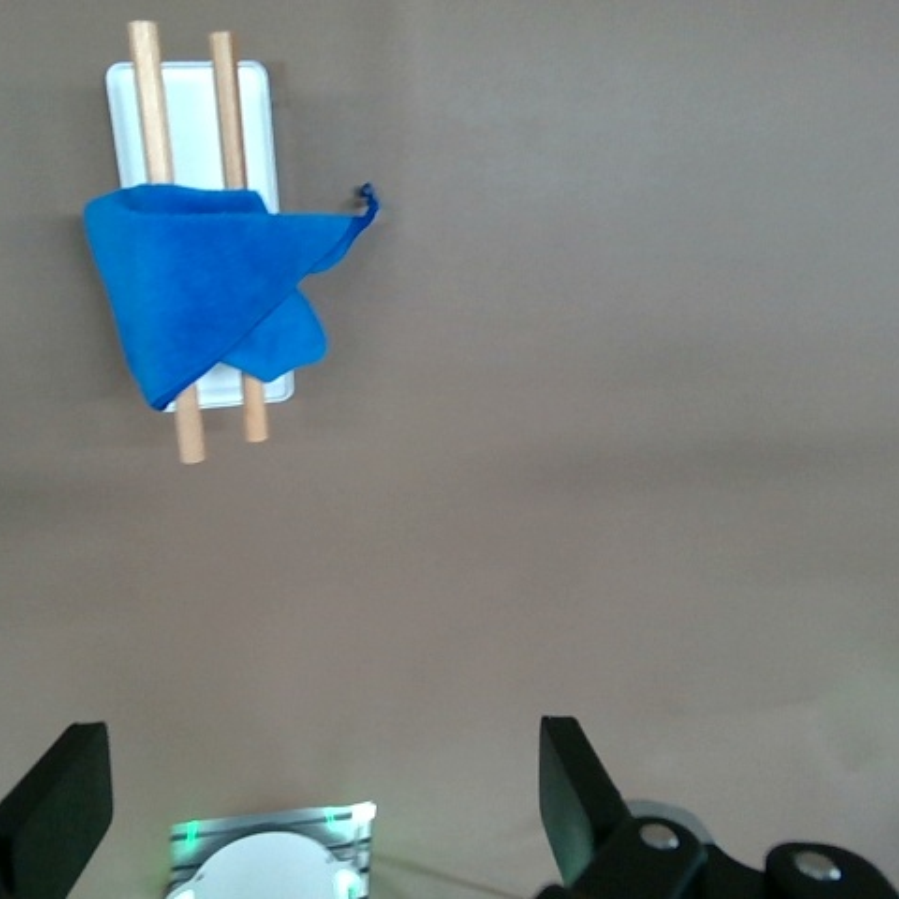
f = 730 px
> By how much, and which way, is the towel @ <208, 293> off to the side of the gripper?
Just about 8.4 centimeters left.
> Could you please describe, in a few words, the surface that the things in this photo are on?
A plain, brownish-grey flat surface
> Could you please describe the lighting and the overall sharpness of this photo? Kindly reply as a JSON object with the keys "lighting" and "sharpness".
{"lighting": "soft and fairly dim, with faint shadows", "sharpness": "slightly soft, but objects are clear"}
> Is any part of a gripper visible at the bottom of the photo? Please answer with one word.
Yes
